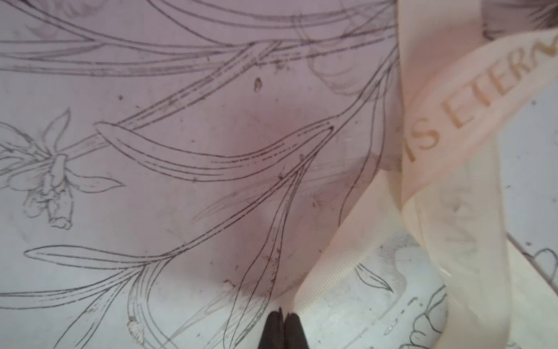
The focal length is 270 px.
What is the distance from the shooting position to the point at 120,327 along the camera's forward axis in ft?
0.351

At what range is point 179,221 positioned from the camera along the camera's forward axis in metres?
0.098

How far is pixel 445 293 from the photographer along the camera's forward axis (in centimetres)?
10.9

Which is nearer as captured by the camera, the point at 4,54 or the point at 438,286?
the point at 4,54

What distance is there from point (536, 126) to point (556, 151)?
13 mm

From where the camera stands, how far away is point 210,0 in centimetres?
8.3

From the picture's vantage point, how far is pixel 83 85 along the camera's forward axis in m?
0.087

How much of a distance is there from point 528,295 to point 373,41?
114 millimetres

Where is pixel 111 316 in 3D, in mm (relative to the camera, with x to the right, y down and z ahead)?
(-65, 52, 106)

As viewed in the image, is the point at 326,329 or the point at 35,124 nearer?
the point at 35,124

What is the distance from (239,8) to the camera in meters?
0.084

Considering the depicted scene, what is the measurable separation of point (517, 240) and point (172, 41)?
144 millimetres

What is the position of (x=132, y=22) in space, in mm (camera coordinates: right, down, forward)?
(-45, -44, 84)

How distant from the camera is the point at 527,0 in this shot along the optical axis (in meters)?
0.086

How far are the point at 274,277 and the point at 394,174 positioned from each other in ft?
0.190

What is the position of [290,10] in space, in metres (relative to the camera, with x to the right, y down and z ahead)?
(0.004, -0.048, 0.084)

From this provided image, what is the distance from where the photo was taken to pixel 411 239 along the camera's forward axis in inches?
4.06

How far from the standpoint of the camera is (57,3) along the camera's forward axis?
82 millimetres

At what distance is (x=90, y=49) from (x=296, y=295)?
106 millimetres

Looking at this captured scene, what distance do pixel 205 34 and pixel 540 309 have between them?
0.162 m

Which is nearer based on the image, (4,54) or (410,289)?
(4,54)
